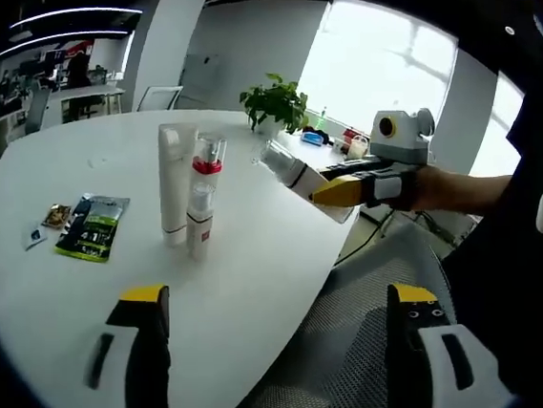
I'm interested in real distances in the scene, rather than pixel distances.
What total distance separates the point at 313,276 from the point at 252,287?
112mm

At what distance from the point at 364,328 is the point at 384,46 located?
2741mm

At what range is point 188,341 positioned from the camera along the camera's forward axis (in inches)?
7.04

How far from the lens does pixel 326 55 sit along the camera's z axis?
6.478 ft

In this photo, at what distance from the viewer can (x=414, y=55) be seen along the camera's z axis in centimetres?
141.4

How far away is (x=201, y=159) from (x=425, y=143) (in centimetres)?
29.8

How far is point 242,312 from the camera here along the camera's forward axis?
23.7 cm

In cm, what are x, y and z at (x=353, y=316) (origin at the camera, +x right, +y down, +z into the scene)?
(10.9, 15.4, 22.6)

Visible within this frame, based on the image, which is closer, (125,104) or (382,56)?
(382,56)

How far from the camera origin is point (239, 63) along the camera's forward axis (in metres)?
2.475

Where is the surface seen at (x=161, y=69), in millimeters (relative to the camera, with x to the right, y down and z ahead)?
(-1559, -1853, 2034)

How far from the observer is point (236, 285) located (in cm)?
27.2

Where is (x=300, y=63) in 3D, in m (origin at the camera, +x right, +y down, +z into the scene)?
(0.360, -1.821, 2.142)

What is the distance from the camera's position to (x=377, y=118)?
22.1 centimetres

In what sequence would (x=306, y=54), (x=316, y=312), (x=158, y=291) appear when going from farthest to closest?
(x=306, y=54) → (x=316, y=312) → (x=158, y=291)

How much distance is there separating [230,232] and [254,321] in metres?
0.173

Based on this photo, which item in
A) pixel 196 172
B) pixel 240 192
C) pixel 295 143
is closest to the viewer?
pixel 196 172

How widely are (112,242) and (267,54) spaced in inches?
116.06

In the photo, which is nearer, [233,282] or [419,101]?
[233,282]

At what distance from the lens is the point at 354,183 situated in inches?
6.96

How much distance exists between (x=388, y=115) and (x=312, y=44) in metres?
2.645

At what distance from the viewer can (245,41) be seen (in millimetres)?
2292

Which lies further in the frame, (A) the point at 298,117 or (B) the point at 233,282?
(A) the point at 298,117
